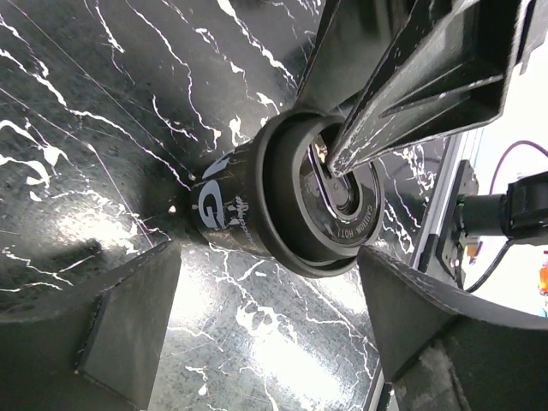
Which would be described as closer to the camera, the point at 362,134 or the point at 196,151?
the point at 362,134

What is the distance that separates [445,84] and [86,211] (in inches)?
7.63

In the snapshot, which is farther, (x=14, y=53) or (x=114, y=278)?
(x=14, y=53)

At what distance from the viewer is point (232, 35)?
0.26 metres

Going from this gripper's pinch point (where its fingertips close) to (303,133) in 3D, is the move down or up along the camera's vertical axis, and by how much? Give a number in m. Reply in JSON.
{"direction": "up", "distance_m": 0.054}

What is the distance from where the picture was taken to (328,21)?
0.527 ft

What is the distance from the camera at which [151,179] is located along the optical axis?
0.21 metres

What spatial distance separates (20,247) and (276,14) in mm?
266

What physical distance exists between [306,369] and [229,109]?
232mm

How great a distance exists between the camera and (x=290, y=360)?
0.28 meters

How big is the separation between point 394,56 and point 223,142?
0.493 ft

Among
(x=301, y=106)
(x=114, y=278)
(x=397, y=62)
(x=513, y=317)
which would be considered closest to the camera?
(x=513, y=317)

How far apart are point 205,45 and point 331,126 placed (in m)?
0.14

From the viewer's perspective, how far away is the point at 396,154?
0.42 metres

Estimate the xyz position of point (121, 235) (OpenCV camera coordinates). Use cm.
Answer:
(-9.3, 1.6, 20.0)

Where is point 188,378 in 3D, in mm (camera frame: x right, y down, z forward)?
(-58, 114, 222)

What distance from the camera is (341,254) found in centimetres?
15.7

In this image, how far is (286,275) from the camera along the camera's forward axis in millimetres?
286

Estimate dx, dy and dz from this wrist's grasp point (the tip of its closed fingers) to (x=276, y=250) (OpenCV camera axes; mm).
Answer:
(2, 0, 4)

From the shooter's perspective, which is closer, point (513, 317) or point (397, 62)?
point (513, 317)

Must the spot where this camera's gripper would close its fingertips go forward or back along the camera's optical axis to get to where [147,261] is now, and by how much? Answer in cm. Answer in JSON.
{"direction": "back", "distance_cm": 3.6}

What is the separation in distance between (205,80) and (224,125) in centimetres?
3.5

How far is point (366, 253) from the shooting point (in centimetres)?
14.1

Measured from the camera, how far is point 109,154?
0.20 m

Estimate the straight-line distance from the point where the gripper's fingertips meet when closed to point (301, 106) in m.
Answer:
0.08

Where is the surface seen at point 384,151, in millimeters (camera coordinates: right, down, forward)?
(54, -28, 164)

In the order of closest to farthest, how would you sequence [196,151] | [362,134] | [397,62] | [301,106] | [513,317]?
[513,317] < [397,62] < [362,134] < [301,106] < [196,151]
